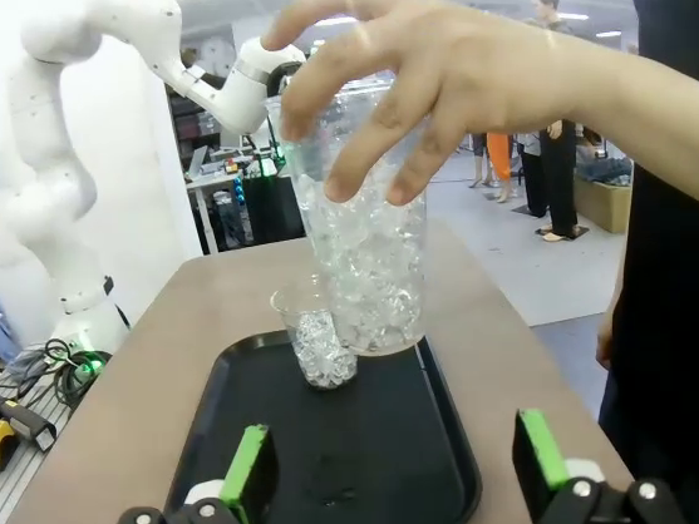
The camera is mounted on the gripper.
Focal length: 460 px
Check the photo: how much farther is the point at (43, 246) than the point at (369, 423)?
30 centimetres

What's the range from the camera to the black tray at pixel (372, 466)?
35 centimetres

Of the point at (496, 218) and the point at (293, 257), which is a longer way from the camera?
the point at (496, 218)

